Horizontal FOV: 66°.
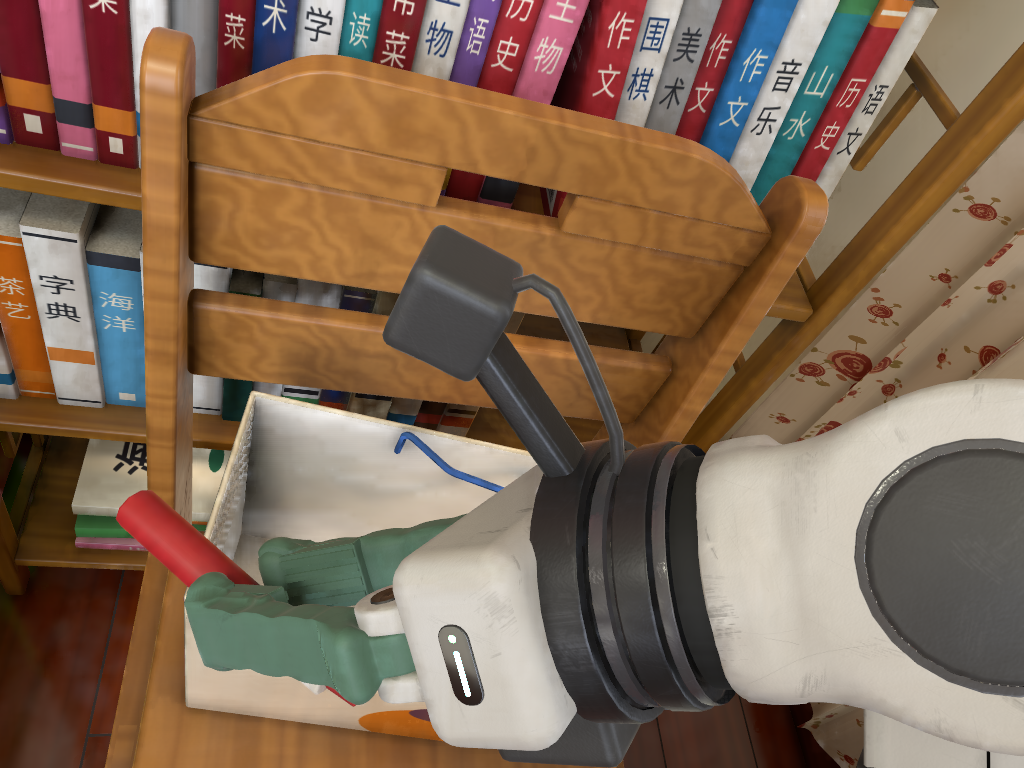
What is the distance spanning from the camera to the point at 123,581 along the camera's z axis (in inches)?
40.99

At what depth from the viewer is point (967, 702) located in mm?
136

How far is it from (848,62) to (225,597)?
1.663 feet

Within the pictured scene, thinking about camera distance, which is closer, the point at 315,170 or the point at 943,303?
the point at 315,170

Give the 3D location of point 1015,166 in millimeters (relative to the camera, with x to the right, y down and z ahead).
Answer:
(563, -243, 873)

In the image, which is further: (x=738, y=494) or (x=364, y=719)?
(x=364, y=719)

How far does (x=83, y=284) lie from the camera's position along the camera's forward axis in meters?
0.618

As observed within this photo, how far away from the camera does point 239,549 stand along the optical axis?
2.073 feet

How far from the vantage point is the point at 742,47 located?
504 millimetres

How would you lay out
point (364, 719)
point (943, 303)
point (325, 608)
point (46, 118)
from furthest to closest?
point (943, 303) > point (364, 719) > point (46, 118) > point (325, 608)

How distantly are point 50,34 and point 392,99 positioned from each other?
22.1 cm

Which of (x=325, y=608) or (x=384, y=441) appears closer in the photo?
(x=325, y=608)

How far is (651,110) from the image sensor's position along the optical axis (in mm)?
538

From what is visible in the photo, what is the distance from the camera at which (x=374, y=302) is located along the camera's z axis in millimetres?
674

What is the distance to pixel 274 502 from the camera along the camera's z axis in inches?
23.53

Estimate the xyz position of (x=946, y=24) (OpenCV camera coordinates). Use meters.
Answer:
(0.427, -0.354, 0.768)

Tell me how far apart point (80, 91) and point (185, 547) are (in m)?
0.359

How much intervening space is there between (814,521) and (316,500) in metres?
0.492

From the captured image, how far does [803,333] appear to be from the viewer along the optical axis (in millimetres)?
703

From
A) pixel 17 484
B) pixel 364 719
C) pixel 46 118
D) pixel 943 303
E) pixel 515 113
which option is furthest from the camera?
pixel 17 484

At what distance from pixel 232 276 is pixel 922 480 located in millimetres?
603

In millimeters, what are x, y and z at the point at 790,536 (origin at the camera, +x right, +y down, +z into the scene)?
(55, 30, 154)

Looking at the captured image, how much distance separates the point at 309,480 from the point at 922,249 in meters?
0.804
